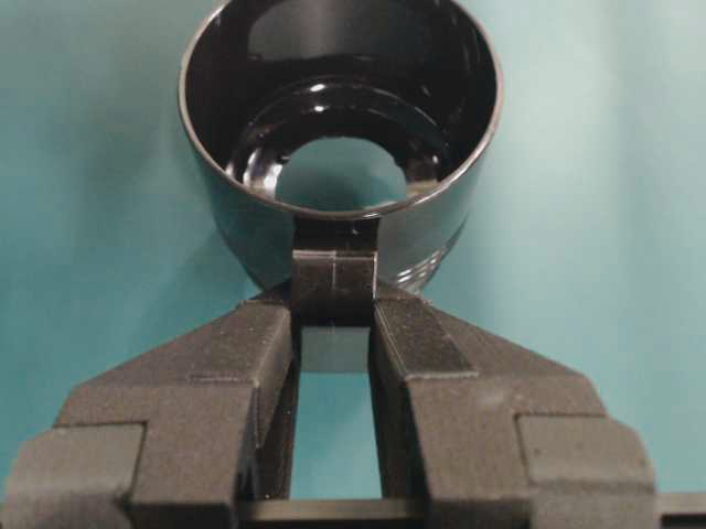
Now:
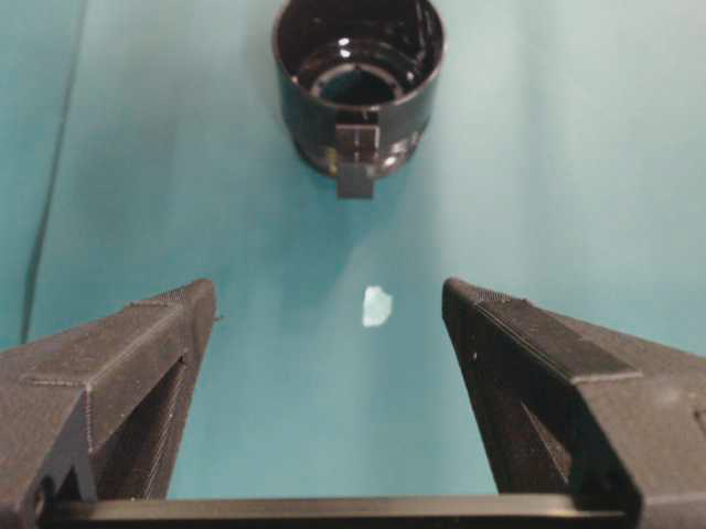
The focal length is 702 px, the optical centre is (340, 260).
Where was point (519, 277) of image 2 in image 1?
hidden
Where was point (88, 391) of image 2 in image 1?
on the gripper
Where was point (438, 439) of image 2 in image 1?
out of view
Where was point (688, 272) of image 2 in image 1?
out of view
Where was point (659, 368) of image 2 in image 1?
on the gripper
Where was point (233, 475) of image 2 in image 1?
out of view
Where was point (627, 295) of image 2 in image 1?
out of view
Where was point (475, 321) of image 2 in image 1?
on the gripper
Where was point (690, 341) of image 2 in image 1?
out of view
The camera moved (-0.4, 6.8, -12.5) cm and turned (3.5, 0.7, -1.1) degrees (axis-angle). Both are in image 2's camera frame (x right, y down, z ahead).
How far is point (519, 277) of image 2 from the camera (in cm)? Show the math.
In image 1: hidden, so can't triangulate
Depth by eye: about 31.6 cm
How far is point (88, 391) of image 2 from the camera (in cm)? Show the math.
In image 1: it moves with the camera, so can't triangulate
Depth by eye: about 8.8 cm
